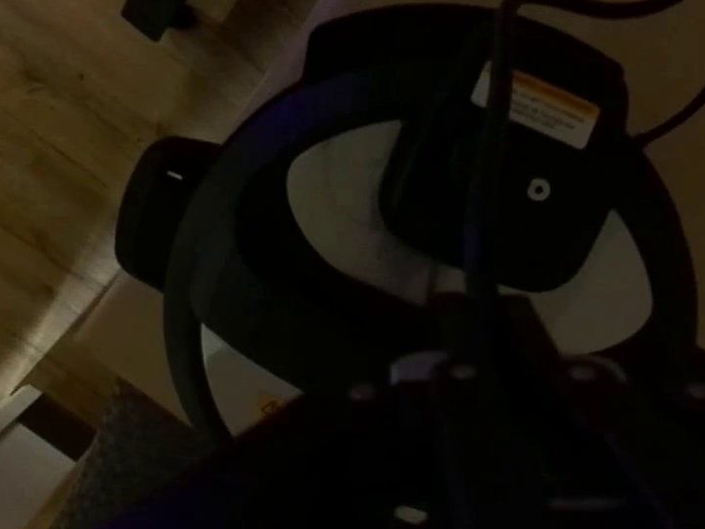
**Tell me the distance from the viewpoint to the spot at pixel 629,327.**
0.3 m

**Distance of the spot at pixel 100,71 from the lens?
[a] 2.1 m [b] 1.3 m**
b

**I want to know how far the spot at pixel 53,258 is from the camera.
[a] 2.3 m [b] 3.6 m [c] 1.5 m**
c

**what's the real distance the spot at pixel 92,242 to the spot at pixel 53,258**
0.1 m

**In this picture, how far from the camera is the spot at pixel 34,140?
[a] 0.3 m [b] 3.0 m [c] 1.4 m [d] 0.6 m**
c

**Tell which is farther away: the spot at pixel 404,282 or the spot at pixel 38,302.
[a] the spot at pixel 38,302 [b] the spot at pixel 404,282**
a

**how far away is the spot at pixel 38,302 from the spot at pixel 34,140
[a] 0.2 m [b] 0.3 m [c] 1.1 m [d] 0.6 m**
b

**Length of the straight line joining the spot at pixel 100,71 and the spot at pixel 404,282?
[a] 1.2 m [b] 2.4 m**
a

